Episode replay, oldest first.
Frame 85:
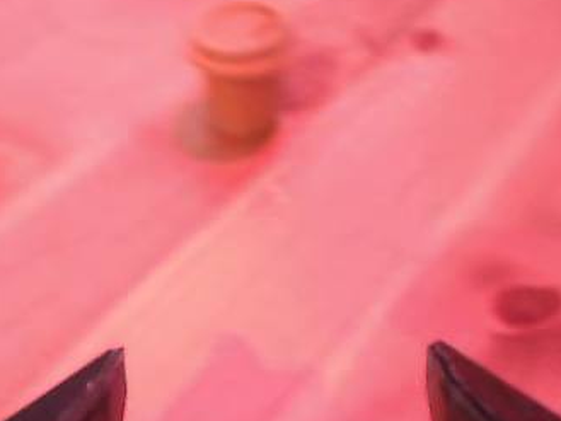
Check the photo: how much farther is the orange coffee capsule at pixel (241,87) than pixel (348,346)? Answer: Around 0.026 meters, I think.
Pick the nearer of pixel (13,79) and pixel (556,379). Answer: Pixel (556,379).
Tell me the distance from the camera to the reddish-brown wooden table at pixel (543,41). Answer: It's about 0.245 meters away.
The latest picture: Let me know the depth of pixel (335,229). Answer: It's about 0.194 meters away.
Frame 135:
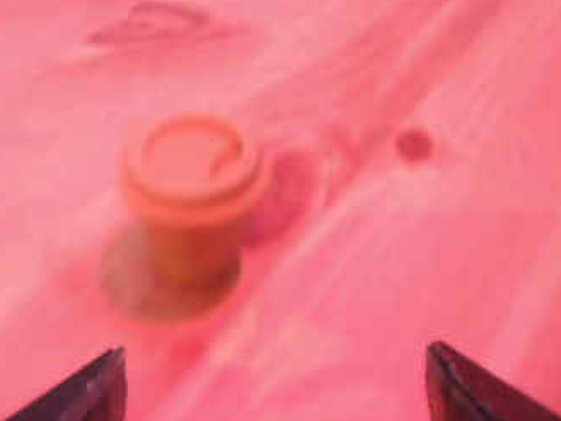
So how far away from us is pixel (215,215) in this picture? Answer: It's roughly 0.144 meters from the lens.
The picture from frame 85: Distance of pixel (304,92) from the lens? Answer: That's 0.229 meters.
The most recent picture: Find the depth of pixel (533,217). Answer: Depth: 0.188 meters.
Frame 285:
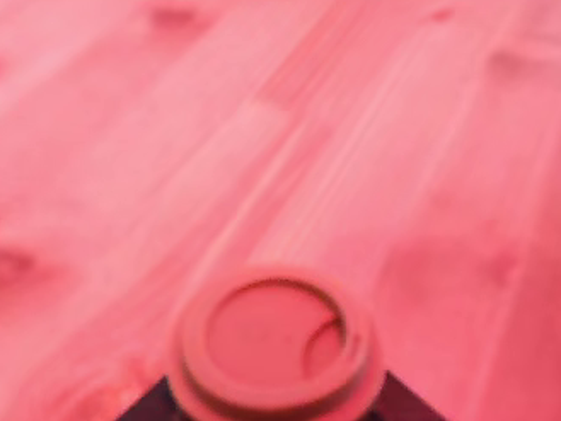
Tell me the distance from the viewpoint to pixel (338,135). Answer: Roughly 0.359 meters.
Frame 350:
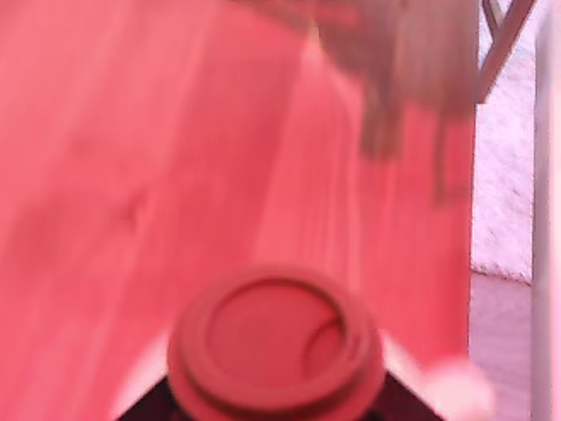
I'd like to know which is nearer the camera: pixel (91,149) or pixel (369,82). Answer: It looks like pixel (91,149) is nearer.
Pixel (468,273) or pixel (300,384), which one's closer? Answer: Pixel (300,384) sits closer.
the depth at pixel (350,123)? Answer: That's 0.350 meters.
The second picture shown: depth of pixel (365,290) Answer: The depth is 0.169 meters.
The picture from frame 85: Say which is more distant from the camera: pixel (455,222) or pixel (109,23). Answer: Pixel (109,23) is the more distant one.
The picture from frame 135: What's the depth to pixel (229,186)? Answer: I'd say 0.144 meters.
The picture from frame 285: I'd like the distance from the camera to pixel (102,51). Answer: That's 0.392 meters.
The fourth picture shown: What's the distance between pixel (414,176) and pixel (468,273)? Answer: Roughly 0.050 meters.
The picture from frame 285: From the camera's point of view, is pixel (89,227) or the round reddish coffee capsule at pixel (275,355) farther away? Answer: Pixel (89,227), I'd say.
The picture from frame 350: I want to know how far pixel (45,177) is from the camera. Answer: The camera is 0.306 meters from pixel (45,177).
